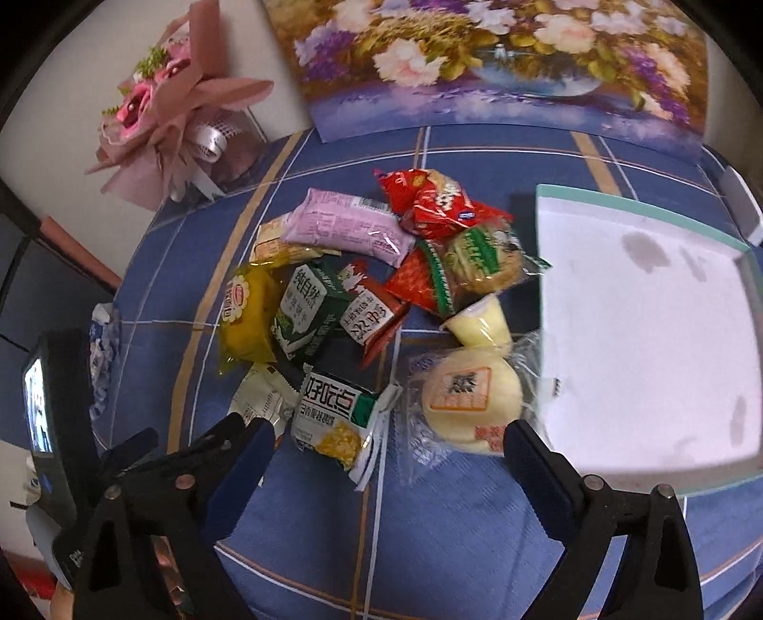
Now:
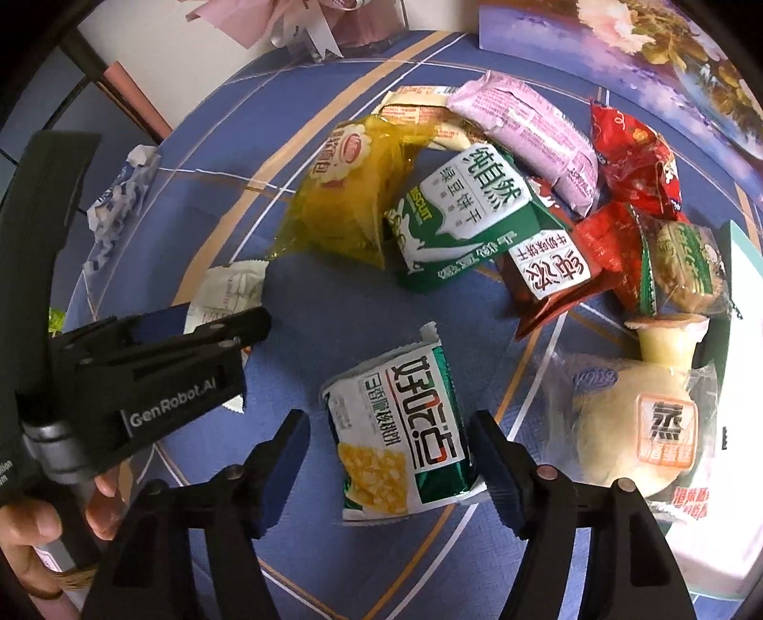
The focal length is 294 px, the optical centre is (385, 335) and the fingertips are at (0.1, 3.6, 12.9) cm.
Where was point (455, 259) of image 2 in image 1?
[308, 343]
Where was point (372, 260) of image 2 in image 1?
[271, 359]
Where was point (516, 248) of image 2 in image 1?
[342, 319]
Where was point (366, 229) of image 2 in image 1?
[262, 342]
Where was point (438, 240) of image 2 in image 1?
[294, 337]
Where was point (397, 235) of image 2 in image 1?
[278, 340]
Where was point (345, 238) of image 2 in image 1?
[253, 352]
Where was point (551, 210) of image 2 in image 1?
[361, 282]
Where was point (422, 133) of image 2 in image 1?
[283, 257]
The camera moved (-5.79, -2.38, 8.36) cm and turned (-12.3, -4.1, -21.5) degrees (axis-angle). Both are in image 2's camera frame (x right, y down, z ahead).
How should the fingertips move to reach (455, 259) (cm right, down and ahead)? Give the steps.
In image 1: (308, 343)
Lens distortion: small
Without the rotation = (308, 343) rotated by (12.3, 4.1, 21.5) degrees = (342, 256)
Shift in x = 342 - 455 = -113 px
Pixels from centre = 342 - 385 = -43 px
Depth = (focal length * move right - pixels from centre * move ahead) / shift = (294 * (-5.79) - (-43) * 8.36) / (-113) = (-1702.26 - (-359.48)) / (-113) = -1342.78 / (-113) = 11.9 cm
Right of the camera = (x - centre x) * depth / focal length = (455 - 385) * 11.9 / 294 = 2.8 cm
Down from the camera = (y - centre y) * depth / focal length = (259 - 335) * 11.9 / 294 = -3.1 cm
Offset = (right, down, depth) - fingertips = (2.8, -3.1, 11.9) - (0.1, 3.6, 12.9) = (2.7, -6.7, -1.0) cm
Between the fingers? no
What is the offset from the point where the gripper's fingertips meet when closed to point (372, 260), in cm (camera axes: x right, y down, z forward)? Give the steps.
In image 1: (271, 359)
Lens distortion: too large to triangulate
Depth by eye ≈ 13.9 cm
Right of the camera = (x - centre x) * depth / focal length = (372 - 385) * 13.9 / 294 = -0.6 cm
Down from the camera = (y - centre y) * depth / focal length = (260 - 335) * 13.9 / 294 = -3.5 cm
Offset = (right, down, depth) - fingertips = (-0.6, -3.5, 13.9) - (0.1, 3.6, 12.9) = (-0.7, -7.1, 1.0) cm
Between the fingers? no
